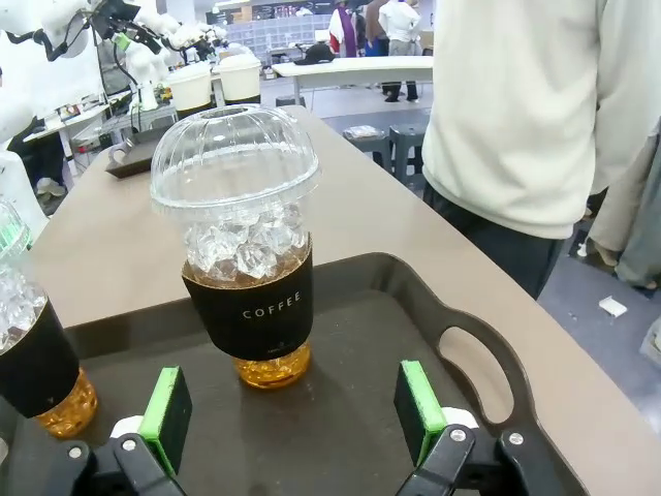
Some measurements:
Which is closer: the spot at [500, 447], the spot at [162, 20]? Tell me briefly. -> Should be the spot at [500, 447].
Which is closer to the camera if you compare the spot at [559, 19] and the spot at [343, 105]? Tell me briefly. -> the spot at [559, 19]
How far is the spot at [532, 243] from where the picture was taken? [millimeters] Tell me briefly. -> 505mm from the camera.
how far is the spot at [86, 142] from the spot at [343, 105] in real life
[millimeters] Tell me briefly. -> Best guess: 3316mm.
What's the depth of the spot at [571, 377] in this frame? [millimeters] Answer in a sentence. -> The camera is 233mm from the spot at [571, 377].
Where along the depth axis is the spot at [86, 142], counting from the camera? [millimeters] Answer in a sentence. -> It's roughly 2647mm from the lens.
